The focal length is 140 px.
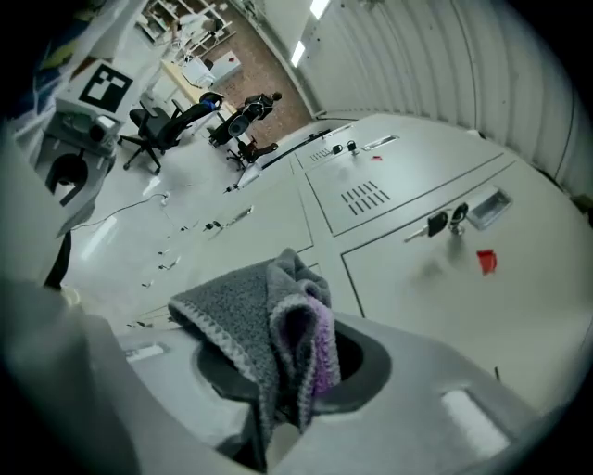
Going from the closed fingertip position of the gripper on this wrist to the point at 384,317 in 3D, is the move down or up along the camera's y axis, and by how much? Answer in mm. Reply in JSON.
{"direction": "down", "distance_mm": 22}

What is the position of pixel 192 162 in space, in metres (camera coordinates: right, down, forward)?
(-1.660, -1.183, 1.744)

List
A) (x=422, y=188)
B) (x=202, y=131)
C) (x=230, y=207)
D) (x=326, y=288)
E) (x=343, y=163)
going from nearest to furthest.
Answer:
(x=326, y=288) → (x=422, y=188) → (x=343, y=163) → (x=230, y=207) → (x=202, y=131)

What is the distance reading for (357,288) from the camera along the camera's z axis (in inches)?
5.43

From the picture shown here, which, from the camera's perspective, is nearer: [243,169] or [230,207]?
[230,207]

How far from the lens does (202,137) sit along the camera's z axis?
7.110 ft

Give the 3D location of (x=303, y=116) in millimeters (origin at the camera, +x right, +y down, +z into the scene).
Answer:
(204, -3939, 3694)

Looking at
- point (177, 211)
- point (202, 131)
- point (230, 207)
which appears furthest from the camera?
point (202, 131)

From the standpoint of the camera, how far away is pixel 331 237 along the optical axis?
7.72 inches

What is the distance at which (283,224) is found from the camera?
272mm

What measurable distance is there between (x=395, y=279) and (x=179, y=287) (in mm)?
547

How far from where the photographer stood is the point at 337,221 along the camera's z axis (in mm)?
209

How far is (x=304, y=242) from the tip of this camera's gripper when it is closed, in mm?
120

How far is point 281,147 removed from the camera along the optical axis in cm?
353.5

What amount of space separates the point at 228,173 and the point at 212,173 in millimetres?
530

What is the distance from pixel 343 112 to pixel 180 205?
13.197 ft

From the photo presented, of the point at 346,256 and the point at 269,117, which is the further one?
the point at 269,117

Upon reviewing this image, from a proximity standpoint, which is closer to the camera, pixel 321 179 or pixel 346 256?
pixel 346 256

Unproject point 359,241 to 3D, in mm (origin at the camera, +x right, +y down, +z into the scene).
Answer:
(80, 5, 170)

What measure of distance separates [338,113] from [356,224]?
4.315 m

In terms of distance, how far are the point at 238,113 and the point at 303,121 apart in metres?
2.607

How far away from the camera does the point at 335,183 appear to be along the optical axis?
27.4 cm

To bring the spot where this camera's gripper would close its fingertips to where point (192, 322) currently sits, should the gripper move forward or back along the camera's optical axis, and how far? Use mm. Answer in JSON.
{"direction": "back", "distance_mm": 61}

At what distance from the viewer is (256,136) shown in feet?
12.319

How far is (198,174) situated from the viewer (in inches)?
71.46

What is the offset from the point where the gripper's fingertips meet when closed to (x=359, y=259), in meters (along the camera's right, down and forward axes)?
(0.081, -0.027, 0.050)

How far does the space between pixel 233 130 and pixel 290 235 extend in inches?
121.43
